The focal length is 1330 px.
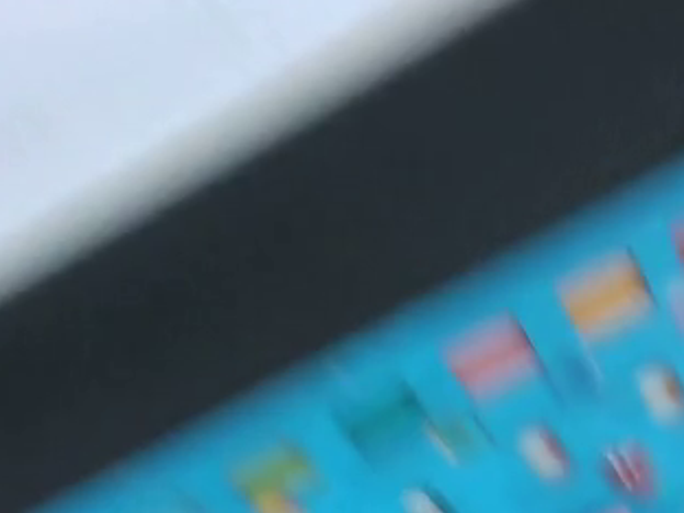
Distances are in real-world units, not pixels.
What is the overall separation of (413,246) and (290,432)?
0.076m

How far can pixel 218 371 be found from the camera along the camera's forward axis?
1.488ft

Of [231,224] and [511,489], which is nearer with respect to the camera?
[511,489]

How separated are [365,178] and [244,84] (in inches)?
2.24

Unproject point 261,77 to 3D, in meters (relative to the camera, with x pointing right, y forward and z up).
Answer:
(-0.029, 0.481, 0.064)

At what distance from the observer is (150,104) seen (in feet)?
1.536

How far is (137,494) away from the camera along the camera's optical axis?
1.460ft

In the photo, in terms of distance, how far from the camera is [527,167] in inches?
17.95

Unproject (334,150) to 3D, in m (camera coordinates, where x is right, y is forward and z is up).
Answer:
(-0.003, 0.471, 0.037)

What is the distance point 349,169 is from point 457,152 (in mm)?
37

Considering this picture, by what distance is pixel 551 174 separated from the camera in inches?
17.85

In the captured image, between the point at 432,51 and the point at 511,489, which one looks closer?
the point at 511,489

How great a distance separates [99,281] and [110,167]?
0.042 m

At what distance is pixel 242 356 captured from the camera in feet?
1.488

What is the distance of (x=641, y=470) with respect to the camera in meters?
0.416

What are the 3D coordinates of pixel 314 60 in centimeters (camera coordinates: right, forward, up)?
(-1.0, 48.4, 7.0)

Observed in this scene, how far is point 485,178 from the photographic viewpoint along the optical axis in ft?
1.501

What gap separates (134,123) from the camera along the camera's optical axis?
0.472m

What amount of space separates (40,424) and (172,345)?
5.4 cm

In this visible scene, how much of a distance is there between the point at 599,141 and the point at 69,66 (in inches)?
6.99
